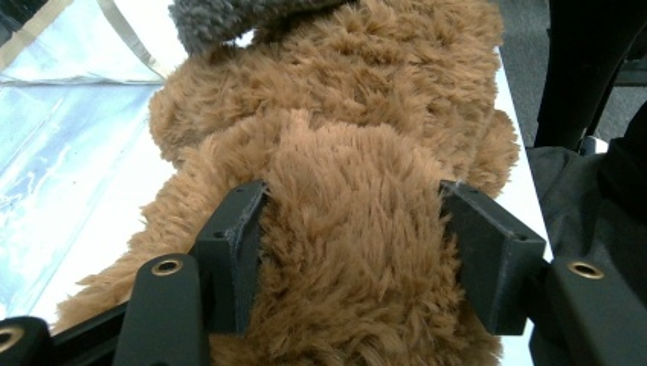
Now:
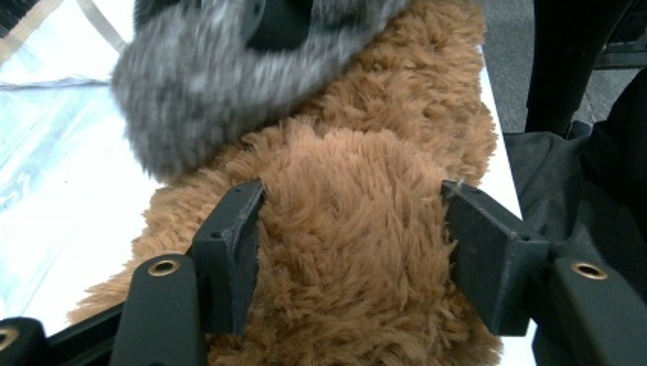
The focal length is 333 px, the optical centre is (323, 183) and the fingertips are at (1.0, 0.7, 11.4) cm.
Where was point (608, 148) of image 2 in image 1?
[626, 165]
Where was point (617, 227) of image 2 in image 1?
[637, 247]
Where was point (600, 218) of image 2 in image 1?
[618, 237]
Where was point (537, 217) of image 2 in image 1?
[552, 232]
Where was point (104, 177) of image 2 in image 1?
[114, 179]
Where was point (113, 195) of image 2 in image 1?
[123, 197]
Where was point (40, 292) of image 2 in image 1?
[47, 292]
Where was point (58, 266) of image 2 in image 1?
[65, 267]
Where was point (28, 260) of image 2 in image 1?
[33, 260]
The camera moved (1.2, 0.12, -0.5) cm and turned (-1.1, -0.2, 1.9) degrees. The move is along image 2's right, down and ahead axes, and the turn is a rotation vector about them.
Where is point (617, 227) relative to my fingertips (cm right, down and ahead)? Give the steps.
Match in image 1: (637, 247)
Lens distortion: small
Corrected for the turn = (637, 247) rotated by (1.1, 0.2, -1.9) degrees = (640, 230)
Parallax in x = 640 − 617 = 23 px
Pixels from centre = 640 − 323 = 317 px
Depth = (focal length × move right − pixels from centre × move ahead) / parallax = (333 × 1.2 − 317 × (-0.5)) / 23 = (399.6 − (-158.5)) / 23 = 558.1 / 23 = 24.3 cm
Right of the camera ≈ 21.7 cm
Down from the camera ≈ 3.3 cm
From the fingertips = (right, down, depth) − fingertips = (21.7, 3.3, 24.3) − (1.0, 0.7, 11.4) = (20.7, 2.6, 12.9) cm
Between the fingers? no
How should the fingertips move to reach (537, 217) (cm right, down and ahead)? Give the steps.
Match in image 1: (552, 232)
Lens distortion: small
Corrected for the turn = (552, 232) rotated by (1.1, 0.2, -1.9) degrees = (555, 218)
Parallax in x = 555 − 537 = 18 px
Pixels from centre = 555 − 323 = 232 px
Depth = (focal length × move right − pixels from centre × move ahead) / parallax = (333 × 1.2 − 232 × (-0.5)) / 18 = (399.6 − (-116)) / 18 = 515.6 / 18 = 28.6 cm
Right of the camera ≈ 18.6 cm
Down from the camera ≈ 3.0 cm
From the fingertips = (right, down, depth) − fingertips = (18.6, 3.0, 28.6) − (1.0, 0.7, 11.4) = (17.6, 2.3, 17.2) cm
Between the fingers? no
